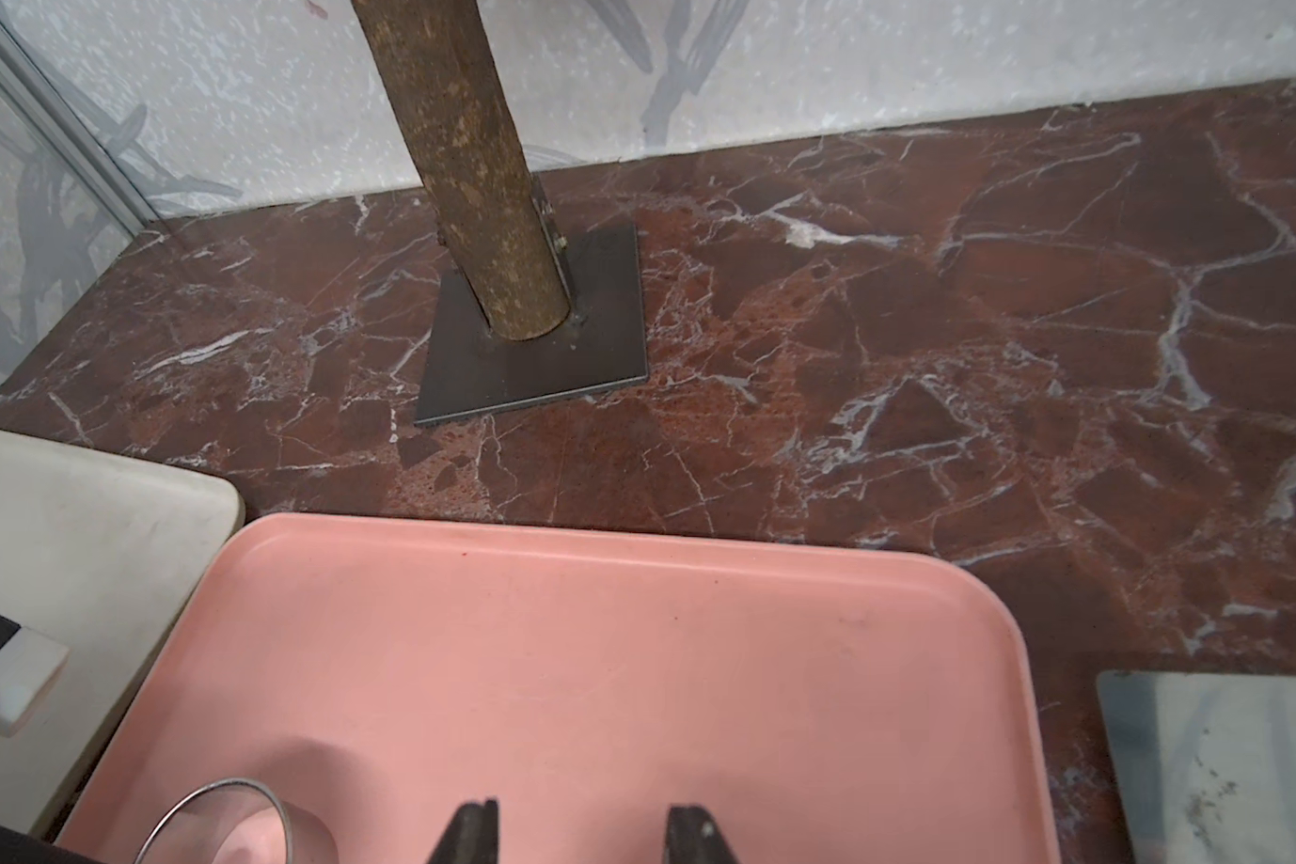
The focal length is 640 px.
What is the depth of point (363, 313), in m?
0.47
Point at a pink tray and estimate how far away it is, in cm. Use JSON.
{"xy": [401, 668], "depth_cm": 29.4}
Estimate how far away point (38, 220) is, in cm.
63.8
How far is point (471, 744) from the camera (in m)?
0.27
